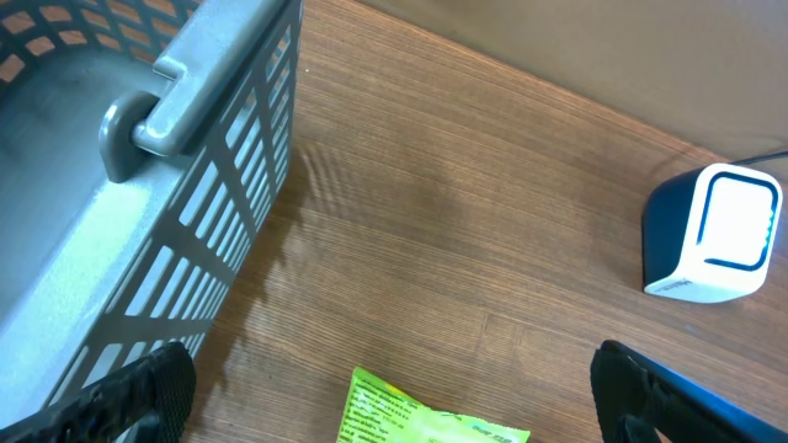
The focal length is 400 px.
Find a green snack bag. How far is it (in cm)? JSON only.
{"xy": [384, 417], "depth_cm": 30.9}
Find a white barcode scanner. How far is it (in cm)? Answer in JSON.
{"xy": [712, 208], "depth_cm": 35.8}
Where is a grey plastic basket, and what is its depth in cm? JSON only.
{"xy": [145, 145], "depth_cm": 11.7}
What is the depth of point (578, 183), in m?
0.44
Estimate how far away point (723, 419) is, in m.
0.06
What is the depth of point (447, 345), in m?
0.36
